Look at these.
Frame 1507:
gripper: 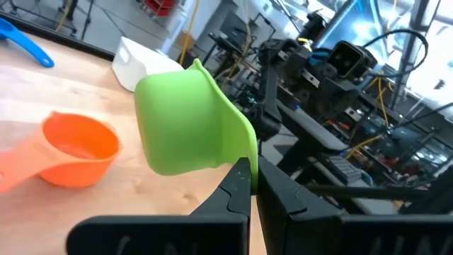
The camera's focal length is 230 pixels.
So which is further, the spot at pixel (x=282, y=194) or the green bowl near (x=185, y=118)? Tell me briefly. Probably the green bowl near (x=185, y=118).
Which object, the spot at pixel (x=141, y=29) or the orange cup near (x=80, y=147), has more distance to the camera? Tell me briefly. It would be the spot at pixel (x=141, y=29).
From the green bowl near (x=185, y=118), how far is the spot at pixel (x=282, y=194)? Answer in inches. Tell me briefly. roughly 2.8 inches
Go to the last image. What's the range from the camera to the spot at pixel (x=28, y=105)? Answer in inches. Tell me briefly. Estimated at 12.9 inches.
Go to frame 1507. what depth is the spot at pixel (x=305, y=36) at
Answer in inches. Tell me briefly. Somewhere near 41.1 inches.
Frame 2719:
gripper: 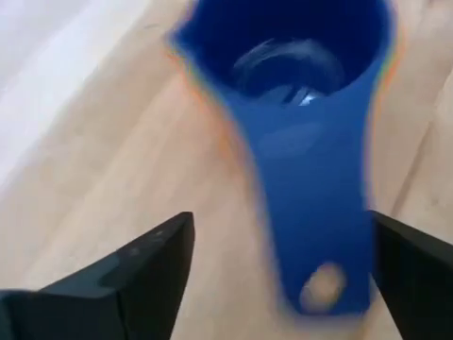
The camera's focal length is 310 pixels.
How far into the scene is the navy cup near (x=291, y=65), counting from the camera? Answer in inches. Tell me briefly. Roughly 6.0 inches.
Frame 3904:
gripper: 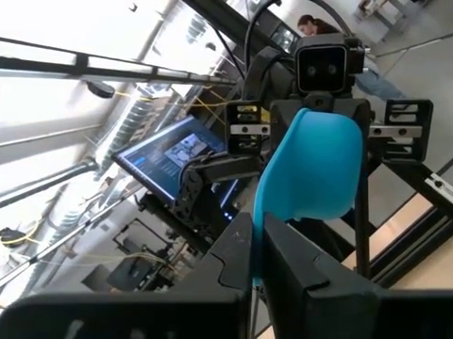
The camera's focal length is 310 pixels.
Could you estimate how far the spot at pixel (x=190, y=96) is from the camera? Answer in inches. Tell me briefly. Close to 188.2 inches.
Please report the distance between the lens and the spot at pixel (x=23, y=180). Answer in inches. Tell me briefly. It's roughly 148.1 inches from the lens.
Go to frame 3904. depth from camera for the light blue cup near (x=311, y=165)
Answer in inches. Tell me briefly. Approximately 5.1 inches.
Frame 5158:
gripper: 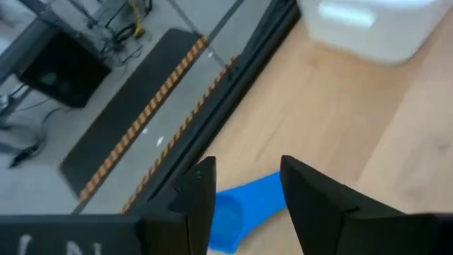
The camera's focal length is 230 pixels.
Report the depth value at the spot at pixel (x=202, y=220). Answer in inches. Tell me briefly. Depth: 3.1 inches.
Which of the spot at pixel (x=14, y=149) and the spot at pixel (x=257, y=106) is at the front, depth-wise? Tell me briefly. The spot at pixel (x=257, y=106) is in front.
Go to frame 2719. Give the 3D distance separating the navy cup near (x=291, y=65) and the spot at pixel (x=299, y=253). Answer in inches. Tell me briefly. About 3.8 inches, straight-line.
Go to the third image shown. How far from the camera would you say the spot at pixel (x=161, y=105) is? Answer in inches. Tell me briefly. Roughly 182.9 inches from the viewpoint.
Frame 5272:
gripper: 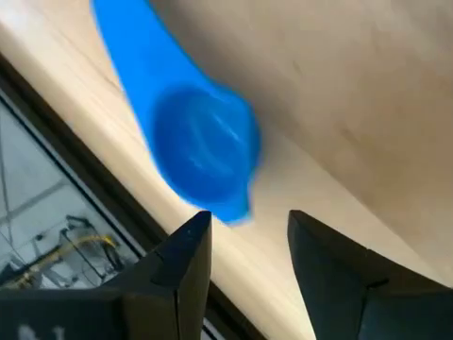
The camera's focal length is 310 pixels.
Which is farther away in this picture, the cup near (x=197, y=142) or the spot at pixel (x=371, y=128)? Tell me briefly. Looks like the cup near (x=197, y=142).
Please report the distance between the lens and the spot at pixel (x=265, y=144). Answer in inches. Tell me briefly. Maybe 4.8 inches.
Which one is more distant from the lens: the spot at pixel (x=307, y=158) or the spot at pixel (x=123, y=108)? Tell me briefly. the spot at pixel (x=123, y=108)
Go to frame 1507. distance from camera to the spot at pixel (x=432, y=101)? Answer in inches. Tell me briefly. 145.2 inches.
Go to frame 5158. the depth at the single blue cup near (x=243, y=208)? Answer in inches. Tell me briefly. 8.8 inches.
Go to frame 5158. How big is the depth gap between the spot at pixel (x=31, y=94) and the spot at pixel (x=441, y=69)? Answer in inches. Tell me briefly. Close to 79.8 inches.
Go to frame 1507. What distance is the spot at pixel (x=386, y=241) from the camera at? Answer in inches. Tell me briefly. Close to 1.4 inches.
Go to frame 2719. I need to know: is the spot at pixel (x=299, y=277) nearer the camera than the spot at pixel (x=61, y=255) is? Yes.
